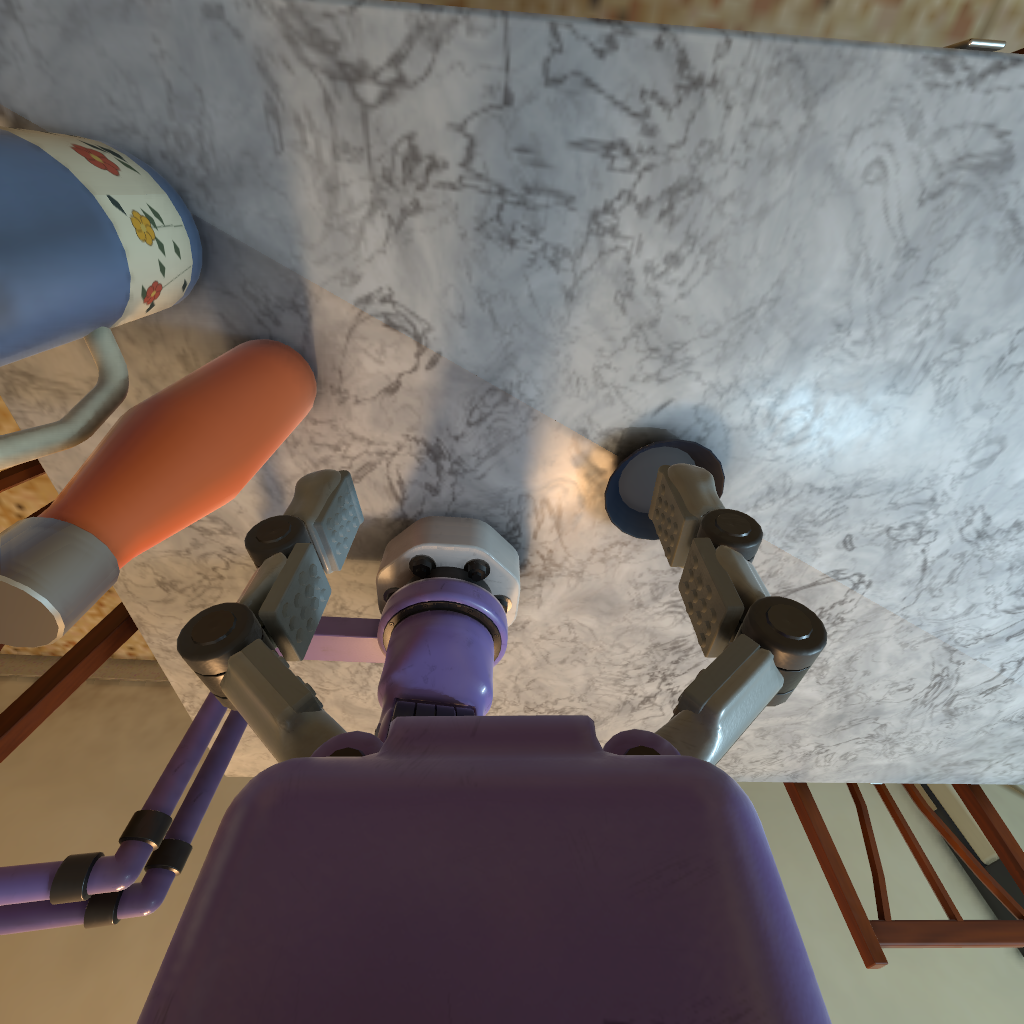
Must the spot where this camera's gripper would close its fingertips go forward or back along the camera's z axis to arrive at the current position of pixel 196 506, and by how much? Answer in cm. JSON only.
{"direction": "forward", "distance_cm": 11.8}

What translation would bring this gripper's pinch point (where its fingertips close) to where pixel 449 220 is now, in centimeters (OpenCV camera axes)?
(-4.2, -19.8, 19.6)

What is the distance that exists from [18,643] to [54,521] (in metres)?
0.049

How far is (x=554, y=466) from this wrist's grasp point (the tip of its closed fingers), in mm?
314

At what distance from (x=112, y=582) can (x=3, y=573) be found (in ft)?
0.133

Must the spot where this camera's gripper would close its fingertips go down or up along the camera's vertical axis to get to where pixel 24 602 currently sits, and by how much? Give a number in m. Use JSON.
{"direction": "down", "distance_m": 0.039}

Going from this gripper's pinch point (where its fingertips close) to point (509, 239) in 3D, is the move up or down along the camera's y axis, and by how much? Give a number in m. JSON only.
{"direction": "up", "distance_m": 0.189}

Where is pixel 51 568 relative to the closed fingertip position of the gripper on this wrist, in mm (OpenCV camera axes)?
(-173, 27, 47)

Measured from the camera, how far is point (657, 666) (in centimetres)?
61.3

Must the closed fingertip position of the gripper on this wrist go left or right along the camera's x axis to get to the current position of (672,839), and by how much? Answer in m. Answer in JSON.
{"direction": "right", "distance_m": 0.019}

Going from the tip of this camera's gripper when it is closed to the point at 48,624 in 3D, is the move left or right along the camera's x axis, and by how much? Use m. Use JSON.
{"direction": "left", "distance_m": 0.175}

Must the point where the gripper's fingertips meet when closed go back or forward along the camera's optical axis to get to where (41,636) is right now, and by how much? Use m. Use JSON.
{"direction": "forward", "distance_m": 0.052}

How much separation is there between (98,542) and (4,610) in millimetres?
36

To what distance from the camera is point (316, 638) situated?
439 millimetres

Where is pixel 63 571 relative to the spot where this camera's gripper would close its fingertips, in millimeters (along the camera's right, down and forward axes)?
(-172, 29, 50)

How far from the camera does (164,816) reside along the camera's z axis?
0.298m

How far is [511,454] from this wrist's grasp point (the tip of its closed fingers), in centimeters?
30.5

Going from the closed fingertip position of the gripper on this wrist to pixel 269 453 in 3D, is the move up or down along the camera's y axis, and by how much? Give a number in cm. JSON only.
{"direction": "up", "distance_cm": 3.4}

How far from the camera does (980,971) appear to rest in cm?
121.9

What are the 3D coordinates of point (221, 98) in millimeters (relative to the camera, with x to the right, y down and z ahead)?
(-180, -256, 288)
